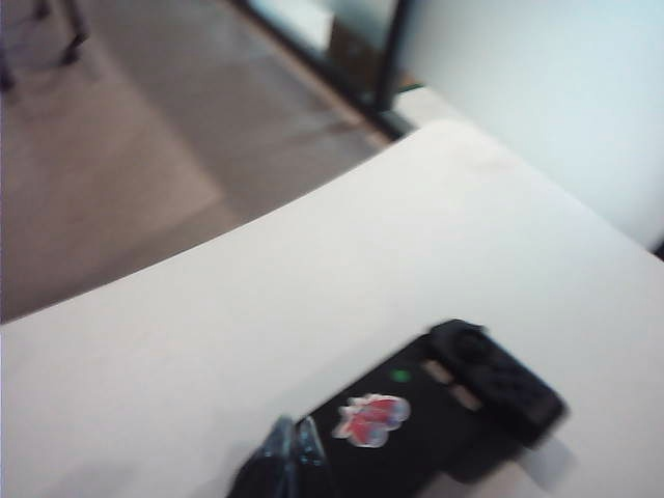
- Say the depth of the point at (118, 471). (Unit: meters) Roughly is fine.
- Its depth is about 0.30 m.
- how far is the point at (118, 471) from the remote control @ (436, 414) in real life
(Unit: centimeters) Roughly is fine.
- It's about 21 cm.
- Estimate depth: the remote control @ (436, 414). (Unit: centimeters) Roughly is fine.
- 32 cm.
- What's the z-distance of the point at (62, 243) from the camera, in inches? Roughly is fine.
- Looks like 52 in.
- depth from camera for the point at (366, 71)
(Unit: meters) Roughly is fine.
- Looks like 1.85 m.
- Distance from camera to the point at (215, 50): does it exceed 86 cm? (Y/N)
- Y
